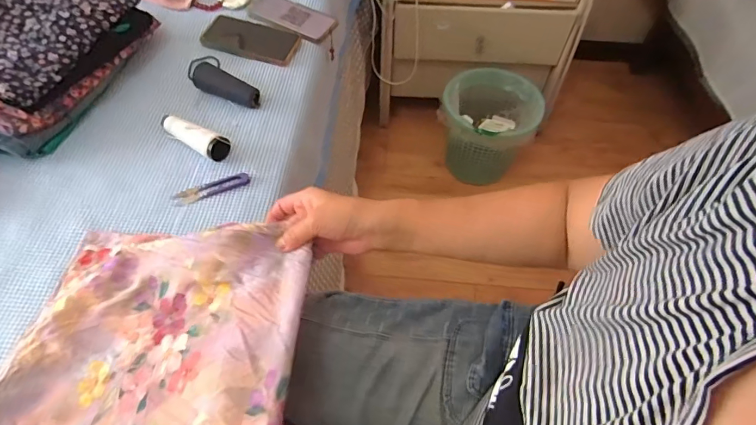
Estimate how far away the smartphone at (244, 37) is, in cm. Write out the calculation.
Edge pixels: (205, 29), (296, 52)
Actual size parallel to the image plane ≈ 16.4 cm
Size in the image = sqrt((296 - 205)^2 + (52 - 29)^2) = 94 px
Focal length ≈ 440 px
Distance from the camera = focal length * actual size / size in the image = 440 * 16.4 / 94 = 76.8 cm
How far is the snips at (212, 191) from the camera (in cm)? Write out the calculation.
Edge pixels: (175, 201), (250, 175)
Actual size parallel to the image plane ≈ 10.9 cm
Size in the image = sqrt((250 - 175)^2 + (201 - 175)^2) = 79 px
Distance from the camera = focal length * actual size / size in the image = 440 * 10.9 / 79 = 60.7 cm
